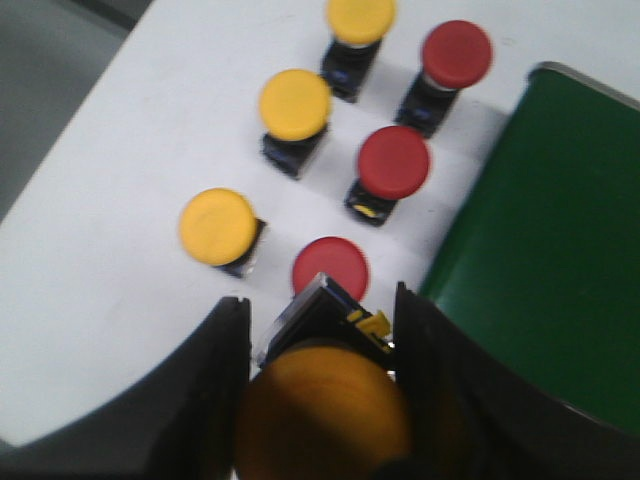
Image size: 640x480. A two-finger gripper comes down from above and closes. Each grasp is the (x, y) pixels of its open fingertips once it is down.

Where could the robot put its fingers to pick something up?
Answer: [[338, 154], [435, 201]]

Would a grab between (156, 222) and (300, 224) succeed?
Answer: Yes

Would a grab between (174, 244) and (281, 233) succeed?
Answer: Yes

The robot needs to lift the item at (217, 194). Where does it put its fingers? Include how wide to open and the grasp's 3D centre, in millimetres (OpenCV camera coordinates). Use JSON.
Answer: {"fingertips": [[189, 277], [266, 194]], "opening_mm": 62, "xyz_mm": [-51, 9, 272]}

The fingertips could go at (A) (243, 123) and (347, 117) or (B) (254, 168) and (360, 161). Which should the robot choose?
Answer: A

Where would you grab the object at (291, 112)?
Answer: [[243, 129], [347, 118]]

